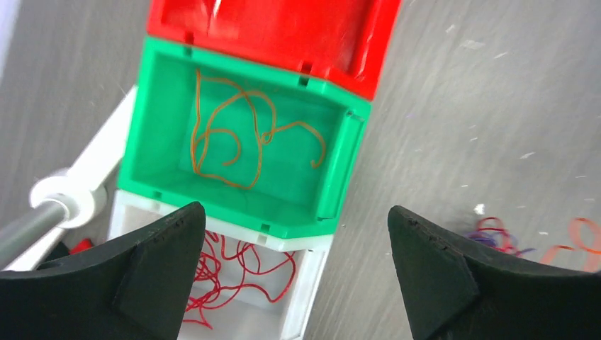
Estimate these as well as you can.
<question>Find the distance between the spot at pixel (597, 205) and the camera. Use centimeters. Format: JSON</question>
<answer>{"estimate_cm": 28.3}</answer>
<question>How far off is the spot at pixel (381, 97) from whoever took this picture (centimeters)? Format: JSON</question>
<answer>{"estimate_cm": 29.0}</answer>
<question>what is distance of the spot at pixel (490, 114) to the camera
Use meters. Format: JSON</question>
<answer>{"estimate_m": 0.282}</answer>
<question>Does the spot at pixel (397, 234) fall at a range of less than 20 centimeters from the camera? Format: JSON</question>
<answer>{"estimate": true}</answer>
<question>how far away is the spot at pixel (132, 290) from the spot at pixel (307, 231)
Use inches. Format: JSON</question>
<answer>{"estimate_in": 6.9}</answer>
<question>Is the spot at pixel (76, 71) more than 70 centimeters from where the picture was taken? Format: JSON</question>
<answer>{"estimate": false}</answer>
